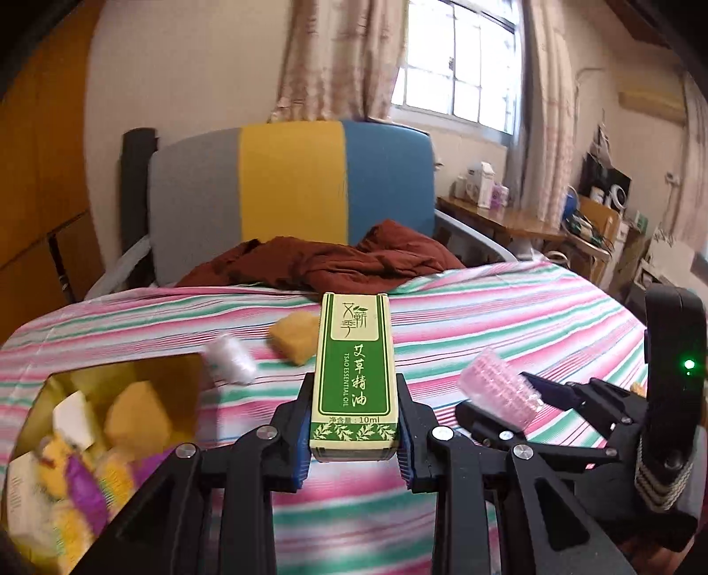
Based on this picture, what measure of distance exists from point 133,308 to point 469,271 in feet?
2.237

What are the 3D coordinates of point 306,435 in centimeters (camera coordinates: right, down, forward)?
(-1.6, 4.3, 8.5)

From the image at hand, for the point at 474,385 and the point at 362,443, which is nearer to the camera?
the point at 362,443

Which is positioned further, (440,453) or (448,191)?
(448,191)

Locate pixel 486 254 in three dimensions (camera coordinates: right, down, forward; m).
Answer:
(0.440, -0.183, 0.799)

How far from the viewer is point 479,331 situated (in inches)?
15.16

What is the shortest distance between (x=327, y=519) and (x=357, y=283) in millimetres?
332

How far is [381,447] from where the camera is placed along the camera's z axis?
0.084m

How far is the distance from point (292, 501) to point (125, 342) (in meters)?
0.360

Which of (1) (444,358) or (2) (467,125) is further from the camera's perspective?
(2) (467,125)

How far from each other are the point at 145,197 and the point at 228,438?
3.534 ft

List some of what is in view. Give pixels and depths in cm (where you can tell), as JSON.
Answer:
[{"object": "yellow sponge", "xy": [294, 339], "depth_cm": 30.2}, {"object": "open cardboard box", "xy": [111, 425]}, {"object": "rust-brown blanket", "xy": [319, 261], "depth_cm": 42.2}, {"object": "green essential-oil box", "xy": [354, 376], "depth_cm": 9.9}]

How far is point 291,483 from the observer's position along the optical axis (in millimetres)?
65

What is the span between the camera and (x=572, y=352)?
0.340m

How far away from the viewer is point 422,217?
1028 mm

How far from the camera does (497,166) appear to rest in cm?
132.7

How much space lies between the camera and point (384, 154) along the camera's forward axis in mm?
912

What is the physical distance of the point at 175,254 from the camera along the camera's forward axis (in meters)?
0.844
